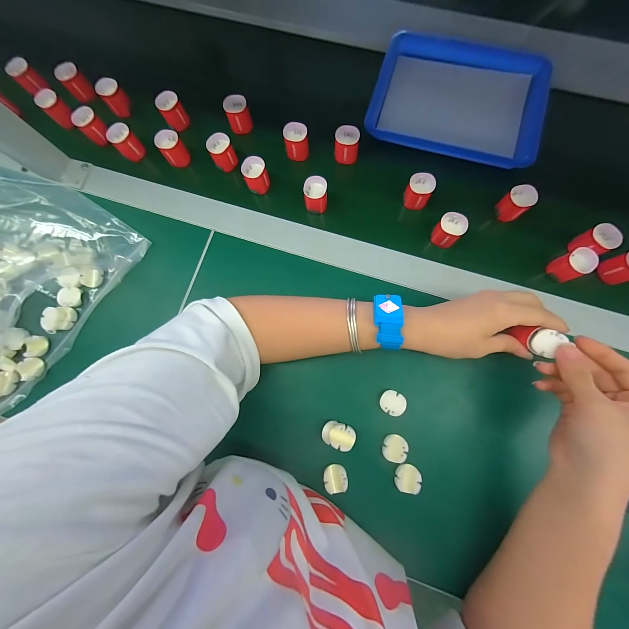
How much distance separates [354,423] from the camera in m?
0.307

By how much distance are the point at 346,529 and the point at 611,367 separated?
0.282 m

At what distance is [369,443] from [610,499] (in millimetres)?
188

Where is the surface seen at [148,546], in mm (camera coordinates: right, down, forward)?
(-74, 104, 124)

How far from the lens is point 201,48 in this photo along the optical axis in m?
0.938

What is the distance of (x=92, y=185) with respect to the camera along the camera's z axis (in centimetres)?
37.2

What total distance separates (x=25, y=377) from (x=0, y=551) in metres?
0.343

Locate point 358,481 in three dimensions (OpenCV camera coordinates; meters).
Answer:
(0.047, 0.178, 0.296)

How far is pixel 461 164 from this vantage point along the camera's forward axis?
37.5cm

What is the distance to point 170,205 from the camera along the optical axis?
1.215ft

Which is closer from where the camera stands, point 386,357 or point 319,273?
point 386,357

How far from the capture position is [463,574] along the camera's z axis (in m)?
0.279

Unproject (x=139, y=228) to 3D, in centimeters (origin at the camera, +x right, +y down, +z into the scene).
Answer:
(-22.5, -11.0, 35.7)

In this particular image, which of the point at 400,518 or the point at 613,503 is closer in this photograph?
the point at 613,503

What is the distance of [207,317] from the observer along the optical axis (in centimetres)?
24.7

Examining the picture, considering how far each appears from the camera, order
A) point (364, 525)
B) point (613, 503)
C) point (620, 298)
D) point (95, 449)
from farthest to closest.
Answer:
point (620, 298)
point (364, 525)
point (613, 503)
point (95, 449)

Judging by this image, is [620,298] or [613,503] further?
[620,298]

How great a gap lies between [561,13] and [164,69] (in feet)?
4.111

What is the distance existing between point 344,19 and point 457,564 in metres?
1.191

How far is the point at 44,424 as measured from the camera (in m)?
0.132

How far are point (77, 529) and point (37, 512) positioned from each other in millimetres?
15

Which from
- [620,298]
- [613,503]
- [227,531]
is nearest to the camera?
[227,531]

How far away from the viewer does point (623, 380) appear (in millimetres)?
237
